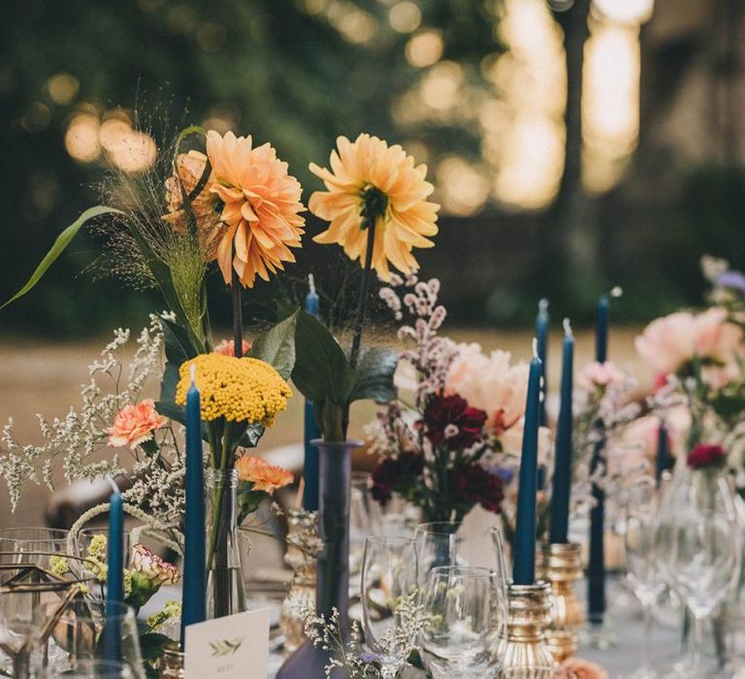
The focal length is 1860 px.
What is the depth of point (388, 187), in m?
1.69
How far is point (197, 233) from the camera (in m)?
1.56
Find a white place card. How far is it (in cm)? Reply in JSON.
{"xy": [229, 647], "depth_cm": 145.1}
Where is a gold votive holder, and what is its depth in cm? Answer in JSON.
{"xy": [301, 575], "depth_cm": 195.6}
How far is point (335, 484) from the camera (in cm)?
169.7
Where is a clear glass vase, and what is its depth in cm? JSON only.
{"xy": [223, 546], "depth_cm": 153.6}
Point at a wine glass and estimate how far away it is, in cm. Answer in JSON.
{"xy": [698, 547], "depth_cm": 209.5}
